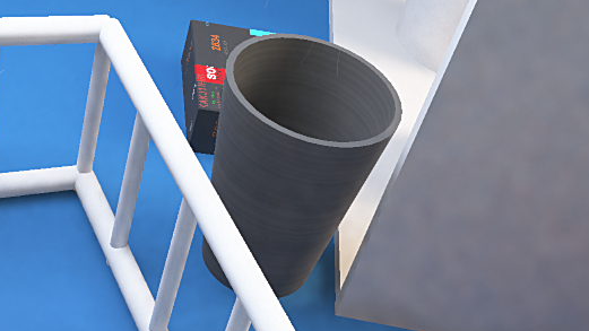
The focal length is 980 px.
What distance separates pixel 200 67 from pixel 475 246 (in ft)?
0.59

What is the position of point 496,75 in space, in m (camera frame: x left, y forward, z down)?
(-0.075, 0.360, -0.033)

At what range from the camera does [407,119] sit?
22.37 inches

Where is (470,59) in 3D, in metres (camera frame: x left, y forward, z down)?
(-0.064, 0.356, -0.039)

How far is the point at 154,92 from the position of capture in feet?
1.23

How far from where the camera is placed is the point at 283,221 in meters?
0.40

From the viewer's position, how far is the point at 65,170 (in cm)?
45.1

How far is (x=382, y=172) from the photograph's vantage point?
52.3 centimetres

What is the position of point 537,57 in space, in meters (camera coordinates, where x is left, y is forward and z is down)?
(-0.088, 0.355, -0.039)

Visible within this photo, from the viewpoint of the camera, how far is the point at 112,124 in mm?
505

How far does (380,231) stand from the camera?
0.41 meters

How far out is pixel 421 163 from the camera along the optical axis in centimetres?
38.7

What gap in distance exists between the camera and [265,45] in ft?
1.37
